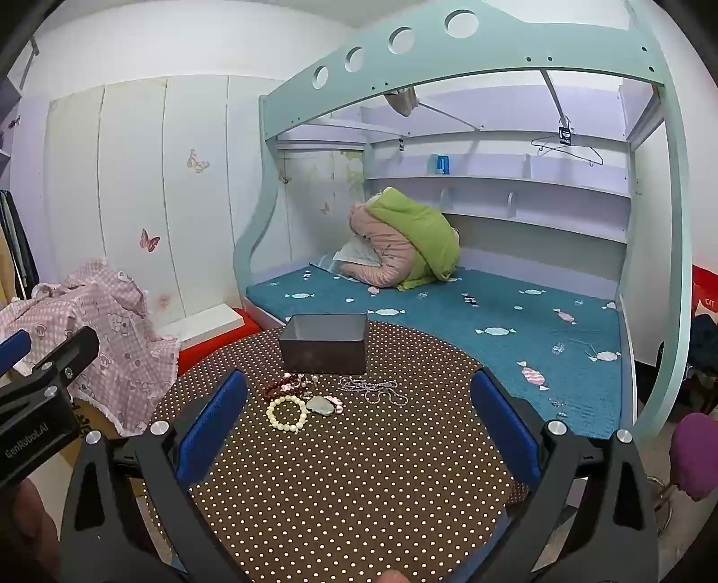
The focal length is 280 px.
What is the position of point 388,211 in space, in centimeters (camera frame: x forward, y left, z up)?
(152.4, -17.1, 45.6)

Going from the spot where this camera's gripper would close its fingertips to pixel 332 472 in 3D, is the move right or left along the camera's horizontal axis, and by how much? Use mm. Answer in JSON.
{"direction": "left", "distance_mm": 31}

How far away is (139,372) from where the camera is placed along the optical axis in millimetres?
867

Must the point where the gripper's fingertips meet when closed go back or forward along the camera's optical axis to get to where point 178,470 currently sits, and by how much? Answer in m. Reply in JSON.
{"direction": "back", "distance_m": 0.078}

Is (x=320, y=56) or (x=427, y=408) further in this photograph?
(x=320, y=56)

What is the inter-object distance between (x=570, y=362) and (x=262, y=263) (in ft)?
5.670

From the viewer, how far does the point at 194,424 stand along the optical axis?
6.8cm

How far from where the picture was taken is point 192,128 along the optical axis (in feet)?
3.792

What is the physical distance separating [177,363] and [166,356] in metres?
0.068

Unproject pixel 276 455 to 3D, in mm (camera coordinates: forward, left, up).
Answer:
(295, 103, -206)

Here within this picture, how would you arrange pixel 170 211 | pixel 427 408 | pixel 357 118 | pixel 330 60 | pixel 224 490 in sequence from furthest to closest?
pixel 357 118 → pixel 170 211 → pixel 330 60 → pixel 427 408 → pixel 224 490

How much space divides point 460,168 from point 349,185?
33.98 inches

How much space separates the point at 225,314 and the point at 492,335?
1.344m

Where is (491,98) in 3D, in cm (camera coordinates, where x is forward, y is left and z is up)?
(124.1, -81.5, 118.5)

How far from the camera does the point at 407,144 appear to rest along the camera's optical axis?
1808 millimetres

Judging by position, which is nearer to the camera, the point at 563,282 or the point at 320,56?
the point at 563,282

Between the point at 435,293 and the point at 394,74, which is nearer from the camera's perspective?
the point at 394,74

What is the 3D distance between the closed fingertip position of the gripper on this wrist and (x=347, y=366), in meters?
0.329

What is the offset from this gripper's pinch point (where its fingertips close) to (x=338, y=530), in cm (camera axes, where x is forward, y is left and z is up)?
(7.0, 2.1, -20.0)

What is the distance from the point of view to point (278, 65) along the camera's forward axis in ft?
4.446

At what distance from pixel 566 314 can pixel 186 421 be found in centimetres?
145.8

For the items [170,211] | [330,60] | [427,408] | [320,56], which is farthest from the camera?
[320,56]

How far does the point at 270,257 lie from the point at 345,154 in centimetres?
97.8

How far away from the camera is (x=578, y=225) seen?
112.7 centimetres

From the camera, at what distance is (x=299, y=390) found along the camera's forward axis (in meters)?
0.415

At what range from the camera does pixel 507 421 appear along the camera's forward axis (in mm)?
74

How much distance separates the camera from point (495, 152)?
1396 mm
